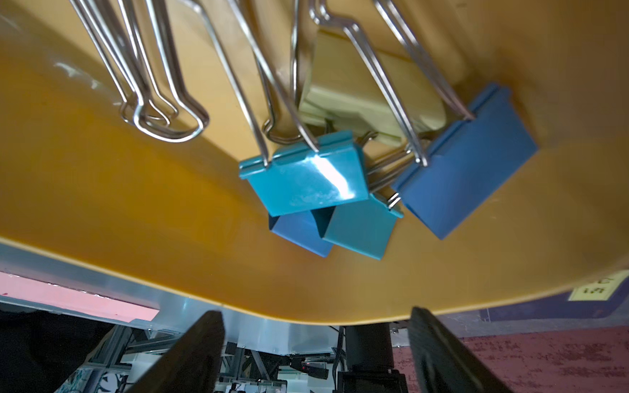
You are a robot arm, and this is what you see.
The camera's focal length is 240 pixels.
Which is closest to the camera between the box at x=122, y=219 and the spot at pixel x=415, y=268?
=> box at x=122, y=219
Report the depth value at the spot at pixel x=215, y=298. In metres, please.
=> 0.127
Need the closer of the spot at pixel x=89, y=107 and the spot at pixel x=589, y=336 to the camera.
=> spot at pixel x=89, y=107
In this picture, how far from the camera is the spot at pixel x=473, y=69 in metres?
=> 0.094
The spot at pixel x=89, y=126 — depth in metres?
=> 0.105
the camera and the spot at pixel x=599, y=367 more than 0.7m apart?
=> No
